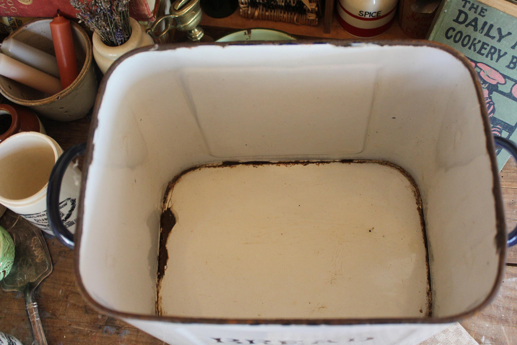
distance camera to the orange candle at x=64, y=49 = 60 cm.
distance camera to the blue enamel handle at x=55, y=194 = 45 cm.
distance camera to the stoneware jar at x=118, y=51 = 57 cm.
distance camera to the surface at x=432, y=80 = 54 cm.
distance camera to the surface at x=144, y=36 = 59 cm.
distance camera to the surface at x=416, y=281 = 58 cm.
